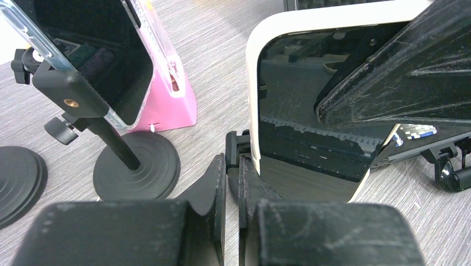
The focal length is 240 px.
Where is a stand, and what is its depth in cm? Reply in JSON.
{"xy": [23, 167], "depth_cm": 30.9}
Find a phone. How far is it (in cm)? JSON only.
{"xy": [309, 44], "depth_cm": 8.6}
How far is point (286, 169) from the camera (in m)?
0.150
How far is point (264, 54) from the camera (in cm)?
8.9
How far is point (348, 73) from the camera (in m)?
0.095
